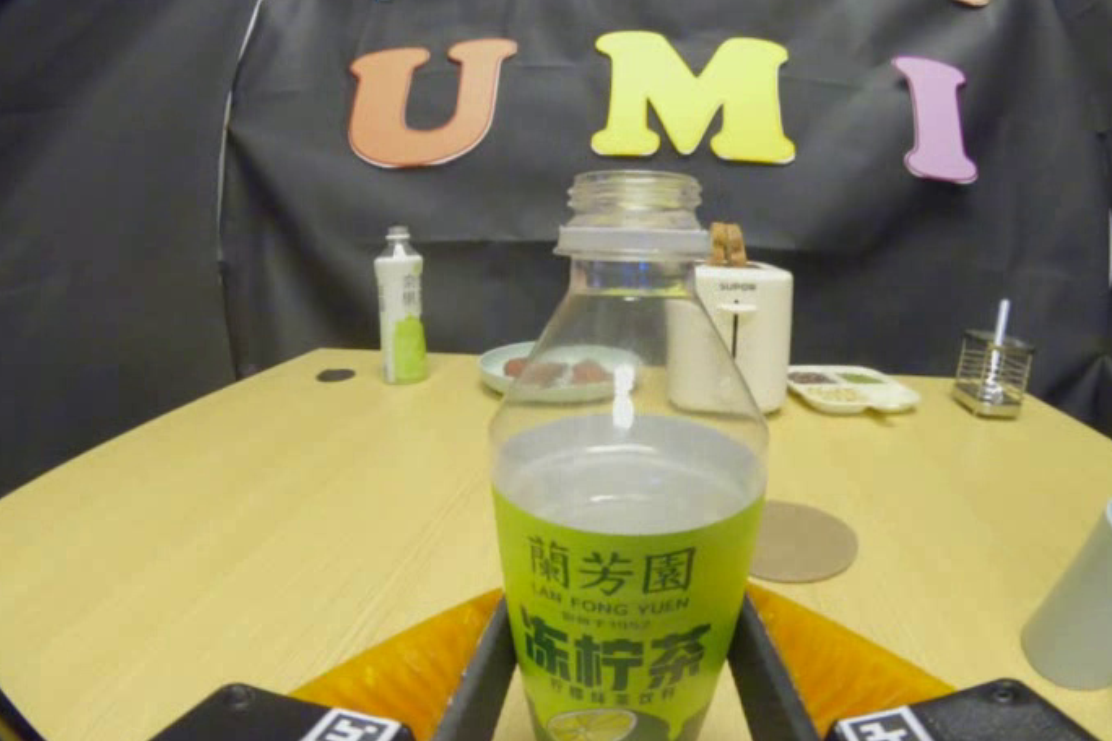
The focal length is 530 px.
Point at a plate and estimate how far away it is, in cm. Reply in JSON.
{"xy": [566, 355], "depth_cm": 9.9}
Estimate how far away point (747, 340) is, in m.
0.508
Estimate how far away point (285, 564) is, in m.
0.232
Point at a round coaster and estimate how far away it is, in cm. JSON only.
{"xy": [803, 553], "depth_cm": 28.0}
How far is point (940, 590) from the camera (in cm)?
22.9
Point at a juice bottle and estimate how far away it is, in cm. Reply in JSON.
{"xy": [623, 452], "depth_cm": 9.2}
